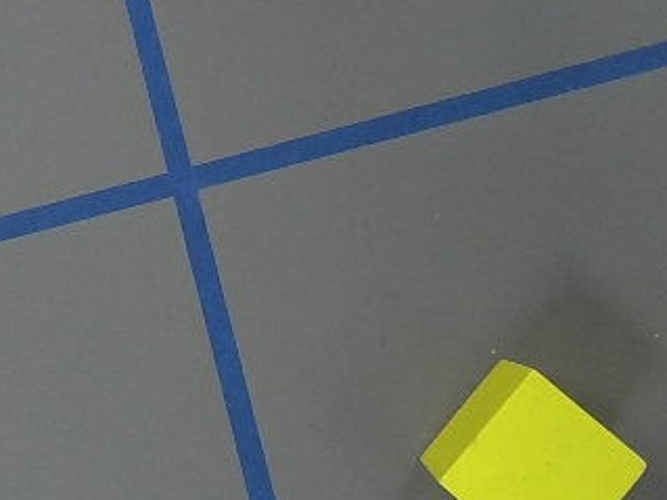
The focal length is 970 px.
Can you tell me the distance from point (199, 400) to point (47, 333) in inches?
2.62

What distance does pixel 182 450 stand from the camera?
0.38 m

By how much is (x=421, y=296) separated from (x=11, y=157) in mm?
174

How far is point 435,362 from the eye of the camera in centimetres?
38.8

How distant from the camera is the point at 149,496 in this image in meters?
0.38

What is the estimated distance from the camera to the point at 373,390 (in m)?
0.39

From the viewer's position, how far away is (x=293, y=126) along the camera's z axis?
1.280ft

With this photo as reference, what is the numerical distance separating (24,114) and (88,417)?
0.411ft

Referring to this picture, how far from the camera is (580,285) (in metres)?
0.39

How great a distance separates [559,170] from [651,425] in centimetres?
10.3

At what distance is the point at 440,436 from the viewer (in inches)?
15.06

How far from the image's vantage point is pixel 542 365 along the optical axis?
0.39 metres

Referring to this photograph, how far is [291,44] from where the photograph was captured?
39.2 cm

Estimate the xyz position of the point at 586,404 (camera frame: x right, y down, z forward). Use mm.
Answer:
(96, 59, 391)

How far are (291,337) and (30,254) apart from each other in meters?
0.11

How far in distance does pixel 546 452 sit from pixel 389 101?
0.15m

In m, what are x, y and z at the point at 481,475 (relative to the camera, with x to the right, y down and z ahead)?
(0.049, 0.075, 0.339)

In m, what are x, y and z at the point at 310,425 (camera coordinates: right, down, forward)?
(-0.009, 0.068, 0.384)
